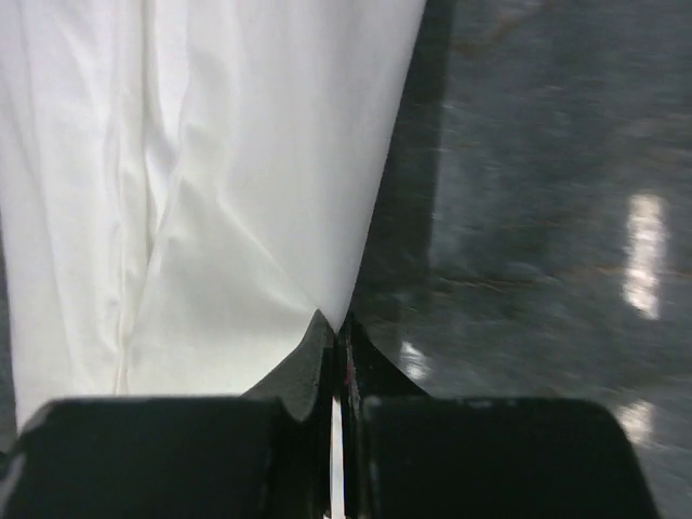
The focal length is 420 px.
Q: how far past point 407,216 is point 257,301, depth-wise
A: 2.6 cm
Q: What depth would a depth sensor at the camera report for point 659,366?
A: 12.2 cm
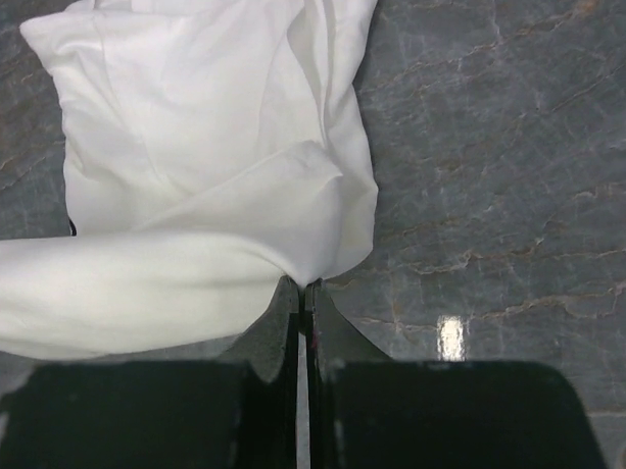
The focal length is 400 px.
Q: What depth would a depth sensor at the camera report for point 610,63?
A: 27.7 cm
